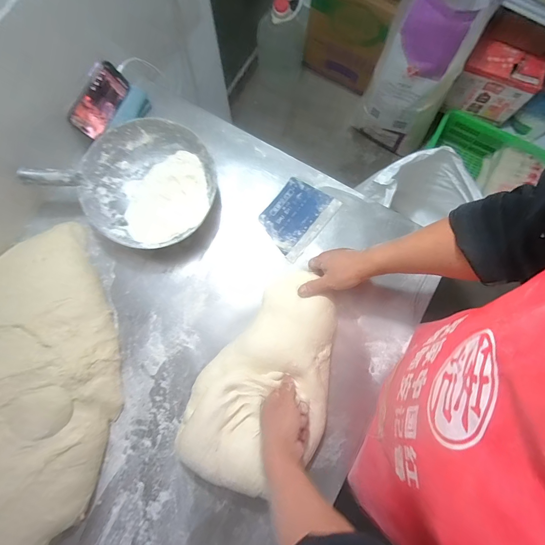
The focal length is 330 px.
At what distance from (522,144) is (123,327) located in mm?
1711

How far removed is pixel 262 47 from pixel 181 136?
1076mm

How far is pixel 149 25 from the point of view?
0.713 meters

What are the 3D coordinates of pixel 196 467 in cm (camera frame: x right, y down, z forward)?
(-12.4, 31.7, 52.9)

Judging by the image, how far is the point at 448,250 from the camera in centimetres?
45.1

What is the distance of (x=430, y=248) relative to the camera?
46.7 centimetres

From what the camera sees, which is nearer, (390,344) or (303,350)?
(303,350)

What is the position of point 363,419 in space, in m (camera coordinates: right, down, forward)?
(0.175, 0.283, 0.626)

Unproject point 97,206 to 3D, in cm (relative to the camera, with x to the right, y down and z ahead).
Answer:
(-33.9, -12.8, 63.3)

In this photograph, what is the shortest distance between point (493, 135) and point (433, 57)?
1.900 feet

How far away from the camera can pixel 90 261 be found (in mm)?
659

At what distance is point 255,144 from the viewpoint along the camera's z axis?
71.3 cm

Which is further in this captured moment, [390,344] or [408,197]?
[408,197]

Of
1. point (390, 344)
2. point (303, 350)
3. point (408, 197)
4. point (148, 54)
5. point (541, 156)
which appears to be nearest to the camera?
point (303, 350)

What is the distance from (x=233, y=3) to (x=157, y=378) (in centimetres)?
154.0

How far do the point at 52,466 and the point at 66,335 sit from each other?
0.212 meters

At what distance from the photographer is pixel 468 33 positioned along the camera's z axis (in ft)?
3.265

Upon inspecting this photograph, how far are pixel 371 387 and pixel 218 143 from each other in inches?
23.86

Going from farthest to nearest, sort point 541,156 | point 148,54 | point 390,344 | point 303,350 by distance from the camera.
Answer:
point 541,156
point 148,54
point 390,344
point 303,350

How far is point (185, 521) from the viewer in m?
0.584

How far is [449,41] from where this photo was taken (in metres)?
1.013

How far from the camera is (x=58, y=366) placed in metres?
0.559
